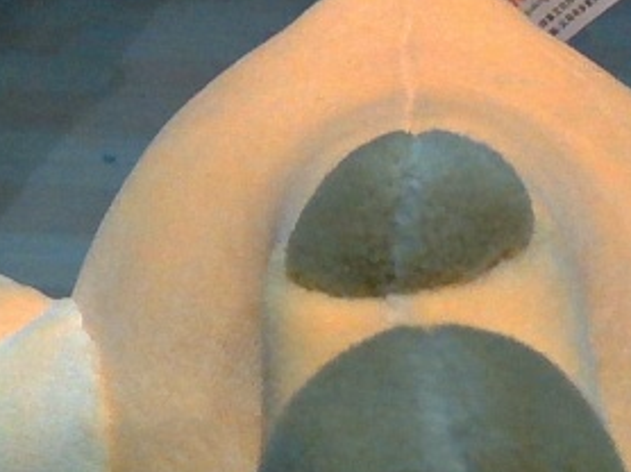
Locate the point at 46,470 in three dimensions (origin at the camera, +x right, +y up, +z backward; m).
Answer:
(-0.037, -0.032, -0.128)

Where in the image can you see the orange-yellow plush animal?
(182, 262)

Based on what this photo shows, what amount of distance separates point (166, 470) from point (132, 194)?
43 millimetres

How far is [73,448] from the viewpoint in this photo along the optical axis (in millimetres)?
127

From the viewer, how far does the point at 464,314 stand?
7.3 cm

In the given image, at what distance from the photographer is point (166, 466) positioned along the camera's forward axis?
12.0 centimetres

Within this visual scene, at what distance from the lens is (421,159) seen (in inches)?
2.93

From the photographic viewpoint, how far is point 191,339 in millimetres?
120

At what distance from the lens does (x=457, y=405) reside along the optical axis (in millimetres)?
65

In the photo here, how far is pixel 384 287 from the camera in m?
0.07

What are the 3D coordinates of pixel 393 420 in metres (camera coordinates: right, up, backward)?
(0.006, -0.013, -0.064)

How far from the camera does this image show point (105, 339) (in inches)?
5.14
